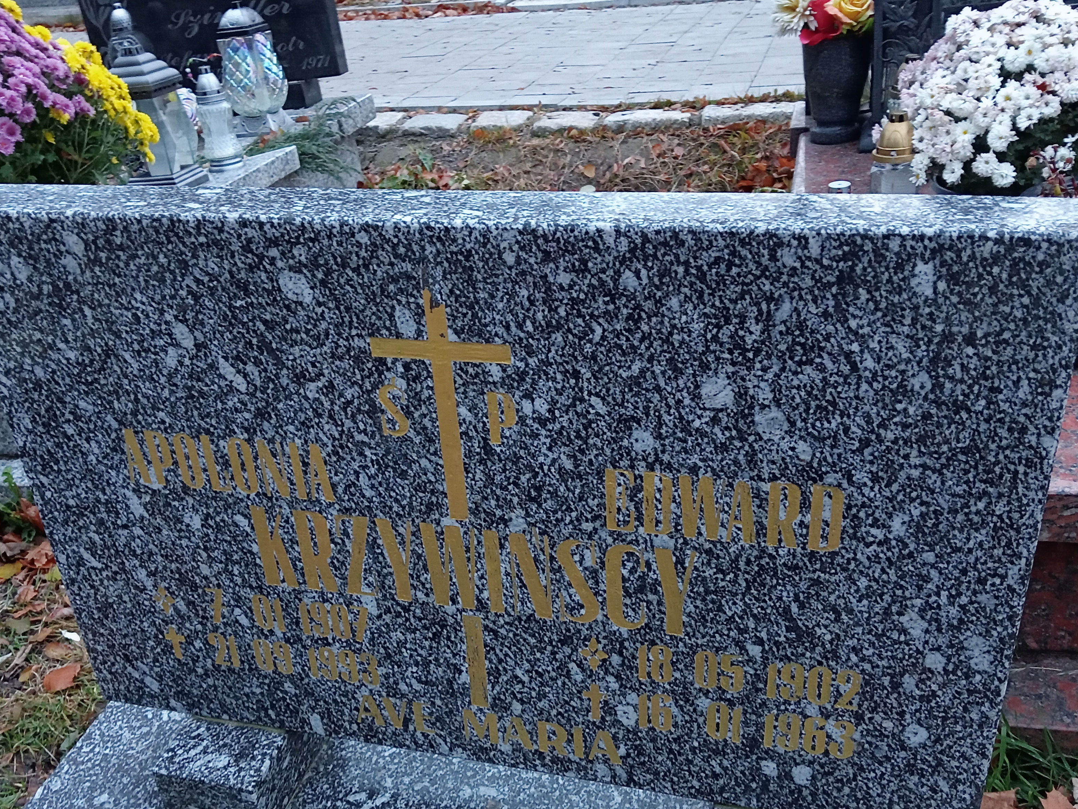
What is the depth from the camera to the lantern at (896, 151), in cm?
212.0
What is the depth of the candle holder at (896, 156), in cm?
212.0
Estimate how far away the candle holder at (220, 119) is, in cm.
276.9
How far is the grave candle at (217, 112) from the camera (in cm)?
276.9
